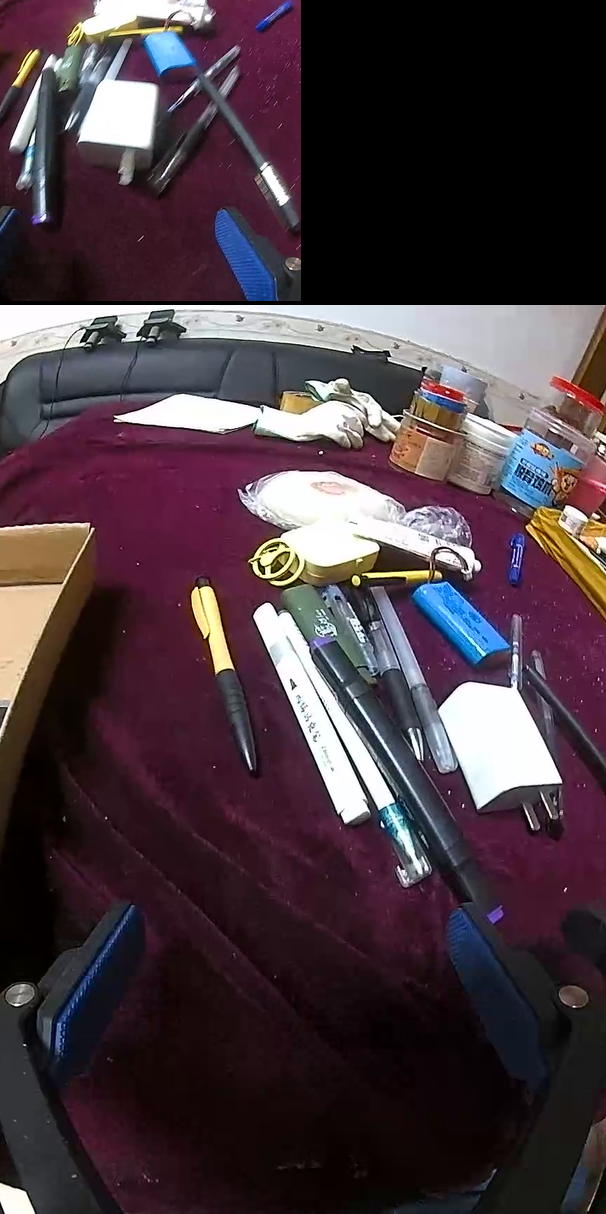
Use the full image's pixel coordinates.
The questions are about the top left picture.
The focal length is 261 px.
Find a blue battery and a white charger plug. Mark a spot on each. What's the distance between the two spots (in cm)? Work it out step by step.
Blue battery: pixel (169, 54), depth ≈ 22.6 cm
White charger plug: pixel (120, 122), depth ≈ 16.6 cm
Difference across the image ≈ 7.9 cm
Depth difference = 22.6 - 16.6 = 6.0 cm
Total distance = √(difference across the image² + depth difference²) = √(7.9² + 6.0²) = 9.9 cm
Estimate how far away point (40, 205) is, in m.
0.151
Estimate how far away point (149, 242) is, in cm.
13.7
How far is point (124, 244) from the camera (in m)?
0.139
